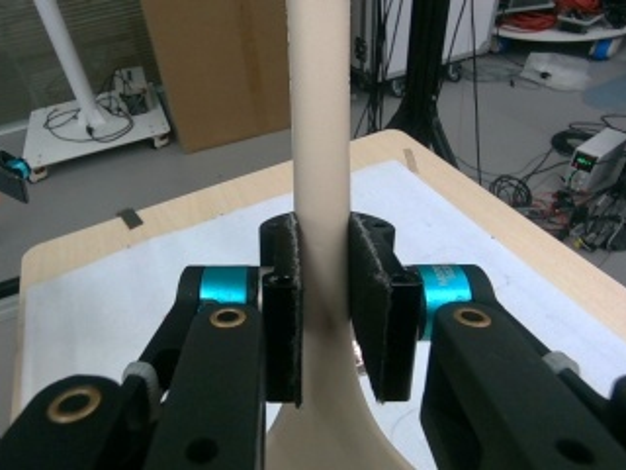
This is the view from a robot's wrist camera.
Of the cream handle at x=319, y=147 and the surface at x=36, y=24, the one in front from the camera's view is the cream handle at x=319, y=147.
Relative to the camera, the surface at x=167, y=369 sits at a depth of 7 cm.
The depth at the surface at x=321, y=190 is 10 cm.
The Euclidean distance from the surface at x=331, y=265 to the cream handle at x=319, y=147 measures 3 cm.
The depth at the surface at x=384, y=134 is 72 cm.
